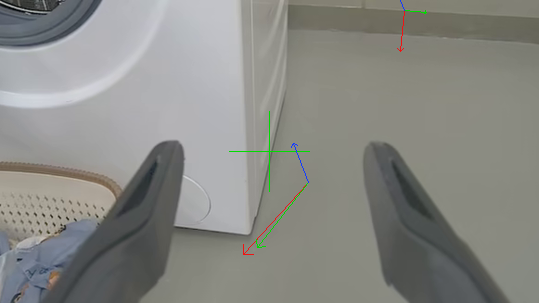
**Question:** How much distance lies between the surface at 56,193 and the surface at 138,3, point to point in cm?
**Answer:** Roughly 29.2 cm.

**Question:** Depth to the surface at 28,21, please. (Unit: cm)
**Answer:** Roughly 50.3 cm.

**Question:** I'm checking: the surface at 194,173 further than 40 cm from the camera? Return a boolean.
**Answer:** True

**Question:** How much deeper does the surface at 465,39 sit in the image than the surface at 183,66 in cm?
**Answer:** Roughly 66.2 cm.

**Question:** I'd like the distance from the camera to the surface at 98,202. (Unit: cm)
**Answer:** Roughly 59.5 cm.

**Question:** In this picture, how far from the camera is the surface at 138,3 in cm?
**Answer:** Roughly 46.4 cm.

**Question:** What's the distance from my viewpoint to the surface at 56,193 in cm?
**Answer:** Roughly 60.9 cm.

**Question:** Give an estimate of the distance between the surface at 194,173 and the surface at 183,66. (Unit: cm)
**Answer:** Roughly 15.9 cm.

